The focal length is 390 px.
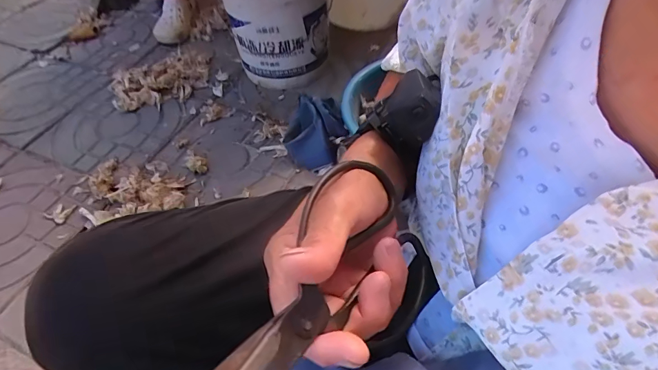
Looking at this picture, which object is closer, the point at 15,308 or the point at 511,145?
the point at 511,145

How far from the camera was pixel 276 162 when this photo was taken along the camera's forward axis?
2.701 ft

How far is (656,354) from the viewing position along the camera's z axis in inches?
6.18

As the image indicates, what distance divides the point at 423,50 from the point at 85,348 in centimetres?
31.2

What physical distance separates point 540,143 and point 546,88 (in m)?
0.028

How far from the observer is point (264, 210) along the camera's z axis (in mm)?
303

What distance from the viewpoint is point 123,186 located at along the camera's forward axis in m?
0.746

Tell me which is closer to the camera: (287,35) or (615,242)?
(615,242)

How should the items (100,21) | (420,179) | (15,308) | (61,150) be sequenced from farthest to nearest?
(100,21)
(61,150)
(15,308)
(420,179)

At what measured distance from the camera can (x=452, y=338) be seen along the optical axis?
265 millimetres

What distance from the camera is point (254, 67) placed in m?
0.890

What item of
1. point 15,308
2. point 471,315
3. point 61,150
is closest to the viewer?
point 471,315

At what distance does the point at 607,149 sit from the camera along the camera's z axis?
16.4cm

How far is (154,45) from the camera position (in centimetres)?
100.4

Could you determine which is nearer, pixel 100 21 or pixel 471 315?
pixel 471 315

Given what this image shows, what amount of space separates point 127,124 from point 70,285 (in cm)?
70.0

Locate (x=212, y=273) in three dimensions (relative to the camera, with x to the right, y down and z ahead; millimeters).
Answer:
(-77, 58, 259)

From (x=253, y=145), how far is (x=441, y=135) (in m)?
0.631

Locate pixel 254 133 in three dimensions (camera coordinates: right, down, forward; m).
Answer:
(-0.162, -0.111, 0.850)

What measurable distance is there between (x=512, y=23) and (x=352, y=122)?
0.559m

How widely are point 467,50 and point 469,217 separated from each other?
3.58 inches

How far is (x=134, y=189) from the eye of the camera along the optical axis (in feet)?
2.346

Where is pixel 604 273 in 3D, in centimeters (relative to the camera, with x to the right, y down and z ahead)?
(11.5, 3.7, 16.4)
